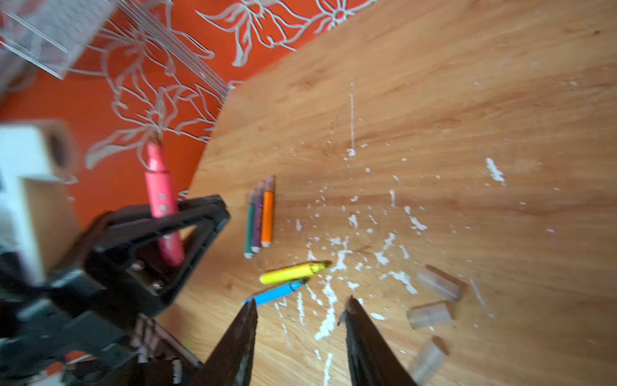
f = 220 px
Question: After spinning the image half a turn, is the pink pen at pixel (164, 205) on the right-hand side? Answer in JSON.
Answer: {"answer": "yes"}

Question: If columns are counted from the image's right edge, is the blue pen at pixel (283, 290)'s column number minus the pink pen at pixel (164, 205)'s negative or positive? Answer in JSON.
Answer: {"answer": "negative"}

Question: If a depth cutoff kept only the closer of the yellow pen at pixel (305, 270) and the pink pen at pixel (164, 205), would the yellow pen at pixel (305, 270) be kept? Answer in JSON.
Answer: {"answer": "no"}

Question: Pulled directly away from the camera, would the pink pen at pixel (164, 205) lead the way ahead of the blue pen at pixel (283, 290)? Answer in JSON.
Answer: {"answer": "no"}

